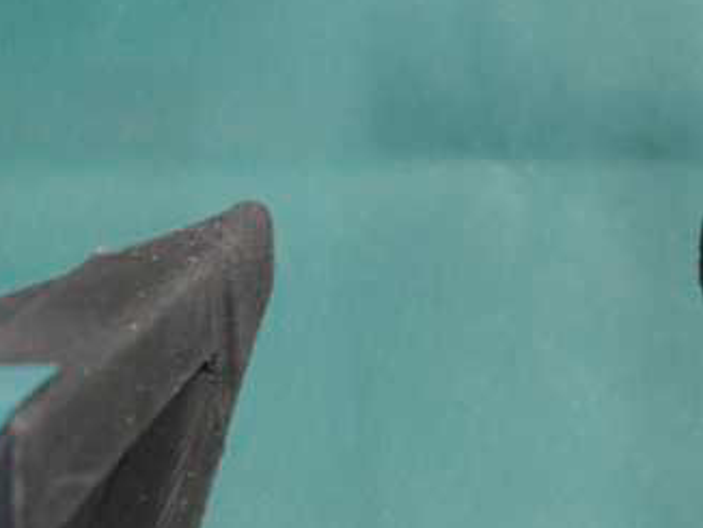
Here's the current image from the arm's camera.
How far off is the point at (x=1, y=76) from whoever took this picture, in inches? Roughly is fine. 11 inches
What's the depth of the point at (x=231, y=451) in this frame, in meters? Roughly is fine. 0.28 meters
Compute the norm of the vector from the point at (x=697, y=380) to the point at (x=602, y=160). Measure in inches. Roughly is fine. 2 inches
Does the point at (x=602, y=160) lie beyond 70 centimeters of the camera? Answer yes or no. no
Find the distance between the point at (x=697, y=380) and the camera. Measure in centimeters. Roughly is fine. 27 centimeters
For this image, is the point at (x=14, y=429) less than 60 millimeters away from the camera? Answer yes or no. no
